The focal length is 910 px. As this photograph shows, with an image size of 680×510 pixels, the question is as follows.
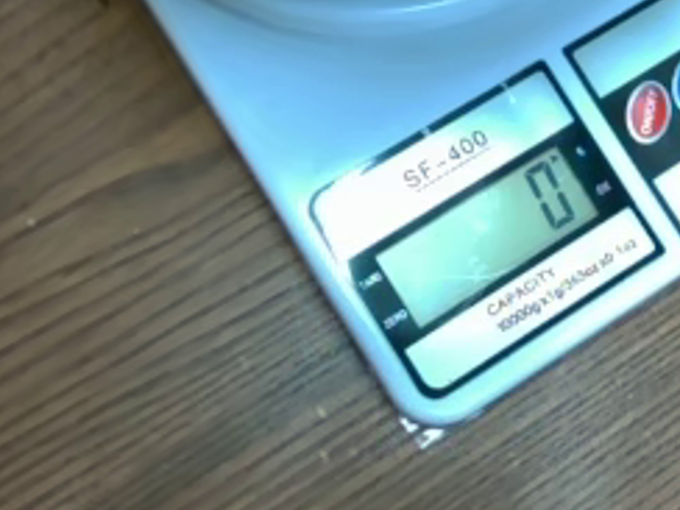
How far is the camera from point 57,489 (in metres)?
0.224

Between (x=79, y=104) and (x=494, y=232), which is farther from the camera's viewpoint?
(x=79, y=104)

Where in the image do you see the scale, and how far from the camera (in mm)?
(294,65), 220 mm

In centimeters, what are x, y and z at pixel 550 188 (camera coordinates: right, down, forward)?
(5.1, -1.6, 21.2)

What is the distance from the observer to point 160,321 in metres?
0.231

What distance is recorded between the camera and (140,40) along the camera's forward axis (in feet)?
0.816

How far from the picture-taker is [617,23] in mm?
217

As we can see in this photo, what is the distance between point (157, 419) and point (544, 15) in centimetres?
13.6

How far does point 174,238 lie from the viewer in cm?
23.5

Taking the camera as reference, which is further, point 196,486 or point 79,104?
point 79,104

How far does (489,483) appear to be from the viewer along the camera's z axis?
21.6 centimetres

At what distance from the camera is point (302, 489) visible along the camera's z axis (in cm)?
21.9

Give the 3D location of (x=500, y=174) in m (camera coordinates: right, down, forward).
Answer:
(0.038, -0.019, 0.213)

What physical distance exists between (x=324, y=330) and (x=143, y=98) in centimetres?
7.8

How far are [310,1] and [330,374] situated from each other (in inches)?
3.50

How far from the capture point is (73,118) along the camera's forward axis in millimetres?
245

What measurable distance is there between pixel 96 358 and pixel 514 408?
0.102m
